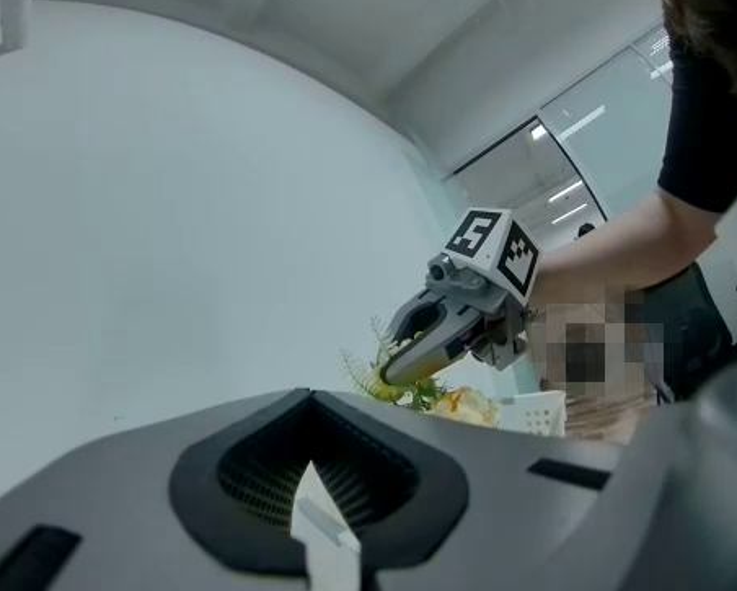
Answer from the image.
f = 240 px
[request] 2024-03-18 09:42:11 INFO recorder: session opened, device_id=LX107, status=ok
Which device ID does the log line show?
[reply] The device ID in the log line is LX107.
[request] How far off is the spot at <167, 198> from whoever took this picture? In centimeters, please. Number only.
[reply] 34.8
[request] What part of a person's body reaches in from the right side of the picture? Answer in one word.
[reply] Arm
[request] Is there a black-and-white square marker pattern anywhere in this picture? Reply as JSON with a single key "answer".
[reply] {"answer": "yes"}
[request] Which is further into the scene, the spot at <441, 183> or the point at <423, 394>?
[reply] spot at <441, 183>
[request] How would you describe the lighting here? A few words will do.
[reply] Bright, cool indoor lighting
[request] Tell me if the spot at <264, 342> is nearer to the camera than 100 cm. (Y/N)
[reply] Y
